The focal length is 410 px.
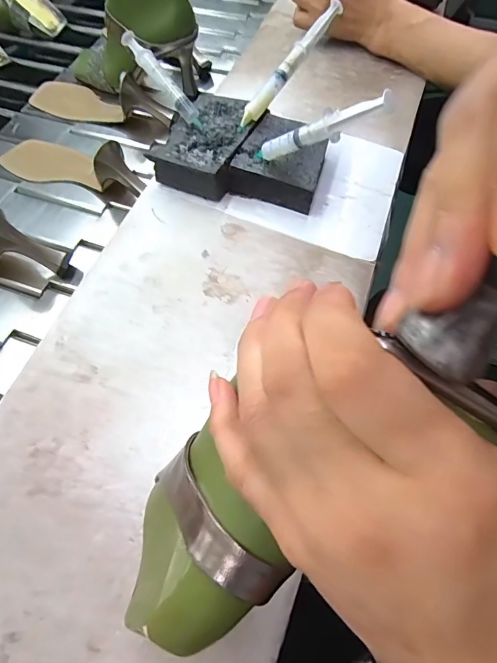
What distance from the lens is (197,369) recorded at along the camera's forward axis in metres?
0.332

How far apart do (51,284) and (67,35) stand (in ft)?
1.813

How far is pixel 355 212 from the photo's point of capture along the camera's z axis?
0.425 m

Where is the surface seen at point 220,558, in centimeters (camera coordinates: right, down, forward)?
(-1.1, 9.3, 16.9)

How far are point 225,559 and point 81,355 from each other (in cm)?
22.5

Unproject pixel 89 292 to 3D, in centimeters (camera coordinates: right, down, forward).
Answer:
(-14.4, -3.6, 37.4)

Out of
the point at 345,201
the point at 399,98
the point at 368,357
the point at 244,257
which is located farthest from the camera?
the point at 399,98

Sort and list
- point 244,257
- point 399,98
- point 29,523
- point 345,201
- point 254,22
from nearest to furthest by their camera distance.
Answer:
point 29,523 → point 244,257 → point 345,201 → point 399,98 → point 254,22

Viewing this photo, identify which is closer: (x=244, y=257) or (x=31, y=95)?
(x=244, y=257)

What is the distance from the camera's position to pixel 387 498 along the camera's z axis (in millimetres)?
112

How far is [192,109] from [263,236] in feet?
0.523

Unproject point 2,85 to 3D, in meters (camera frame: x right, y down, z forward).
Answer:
(-0.386, -0.386, 0.648)

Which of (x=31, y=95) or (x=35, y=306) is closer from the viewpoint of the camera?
(x=35, y=306)

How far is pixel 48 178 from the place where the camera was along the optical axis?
53.0 cm

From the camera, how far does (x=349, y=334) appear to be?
4.66 inches

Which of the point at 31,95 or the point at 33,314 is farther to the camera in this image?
the point at 31,95

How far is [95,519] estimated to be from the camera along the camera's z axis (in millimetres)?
280

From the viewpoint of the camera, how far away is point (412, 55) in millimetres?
533

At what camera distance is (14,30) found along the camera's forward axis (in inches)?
28.52

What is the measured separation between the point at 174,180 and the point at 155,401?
23.6 cm

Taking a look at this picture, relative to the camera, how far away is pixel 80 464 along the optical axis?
29.7 cm

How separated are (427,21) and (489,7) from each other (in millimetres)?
2023

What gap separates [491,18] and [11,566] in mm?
2604
